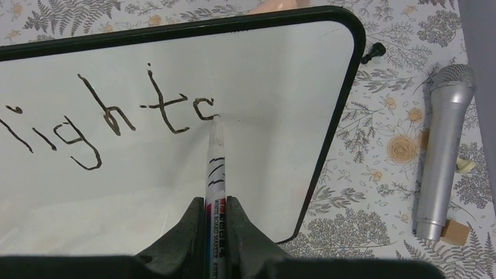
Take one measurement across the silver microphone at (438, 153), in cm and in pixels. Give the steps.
Physical span ≈ 23.1 cm
Opposite edges: (420, 237), (458, 64)
Apparent span = √((458 − 420)² + (237 − 64)²) = 177 px
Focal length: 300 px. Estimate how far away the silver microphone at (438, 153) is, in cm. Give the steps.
Distance = focal length × physical span ÷ apparent span = 300 × 23.1 ÷ 177 = 39.2 cm
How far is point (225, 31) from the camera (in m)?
0.139
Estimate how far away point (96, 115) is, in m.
0.175
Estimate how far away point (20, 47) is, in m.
0.141
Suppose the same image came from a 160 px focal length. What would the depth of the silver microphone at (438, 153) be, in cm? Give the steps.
Distance = focal length × physical span ÷ apparent span = 160 × 23.1 ÷ 177 = 20.9 cm
